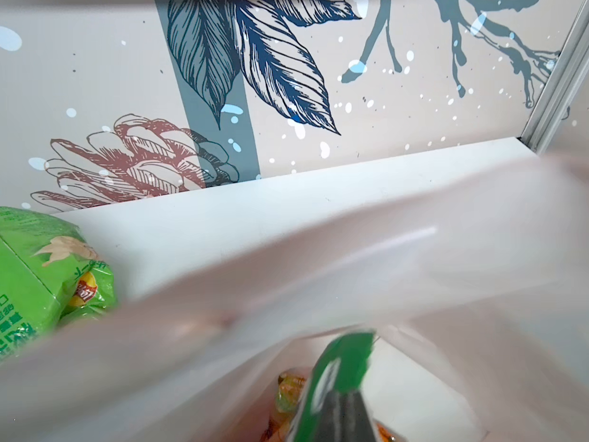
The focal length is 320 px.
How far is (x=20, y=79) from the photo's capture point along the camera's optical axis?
0.411 meters

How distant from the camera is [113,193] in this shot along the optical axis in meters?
0.518

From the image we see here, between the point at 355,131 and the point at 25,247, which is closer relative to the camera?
the point at 25,247

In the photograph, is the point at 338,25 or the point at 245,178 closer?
the point at 338,25

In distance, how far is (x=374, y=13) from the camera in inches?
17.04

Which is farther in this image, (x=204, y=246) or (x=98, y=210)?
(x=98, y=210)

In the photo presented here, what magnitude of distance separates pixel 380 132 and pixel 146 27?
1.186ft

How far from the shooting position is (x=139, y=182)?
517mm

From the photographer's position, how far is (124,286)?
41.0cm

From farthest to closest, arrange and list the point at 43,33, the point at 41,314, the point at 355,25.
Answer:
the point at 355,25
the point at 43,33
the point at 41,314

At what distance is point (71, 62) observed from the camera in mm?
409

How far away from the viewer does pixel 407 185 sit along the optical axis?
20.15 inches

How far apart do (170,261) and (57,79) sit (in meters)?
0.234

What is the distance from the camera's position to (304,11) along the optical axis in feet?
1.373

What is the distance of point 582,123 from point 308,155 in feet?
1.668

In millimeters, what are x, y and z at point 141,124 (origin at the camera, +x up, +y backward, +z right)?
(122, -468, -200)

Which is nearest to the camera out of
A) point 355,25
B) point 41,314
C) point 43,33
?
point 41,314

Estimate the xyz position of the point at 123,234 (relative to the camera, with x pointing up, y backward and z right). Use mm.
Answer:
(-16, -468, -223)

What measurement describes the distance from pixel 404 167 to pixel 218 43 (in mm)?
335

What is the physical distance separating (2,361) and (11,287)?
0.060 meters

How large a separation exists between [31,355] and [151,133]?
28.4cm

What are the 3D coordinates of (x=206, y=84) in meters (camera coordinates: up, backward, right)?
(0.172, -0.453, -0.113)

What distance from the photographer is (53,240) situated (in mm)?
358
